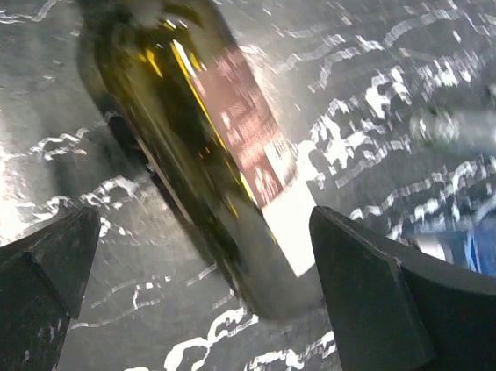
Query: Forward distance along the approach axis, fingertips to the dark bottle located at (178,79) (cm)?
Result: Around 6.5 cm.
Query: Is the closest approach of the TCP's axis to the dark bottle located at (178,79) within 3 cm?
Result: Yes.
